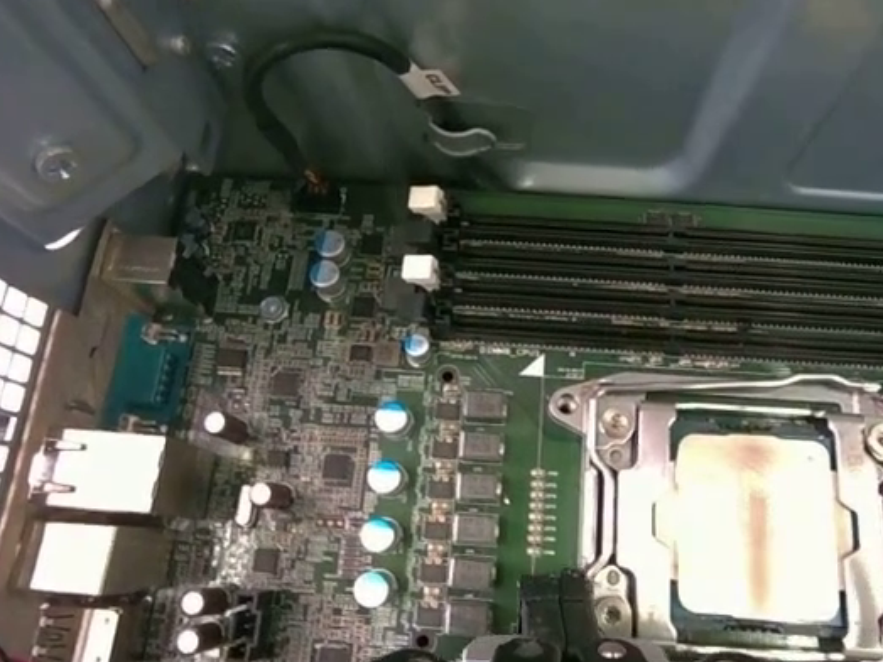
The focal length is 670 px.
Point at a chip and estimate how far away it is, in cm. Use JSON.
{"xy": [488, 404], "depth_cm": 17.1}
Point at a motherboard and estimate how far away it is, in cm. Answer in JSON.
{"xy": [412, 461], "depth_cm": 17.2}
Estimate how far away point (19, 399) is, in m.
0.137
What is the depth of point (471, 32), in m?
0.143
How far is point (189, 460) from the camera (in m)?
0.160
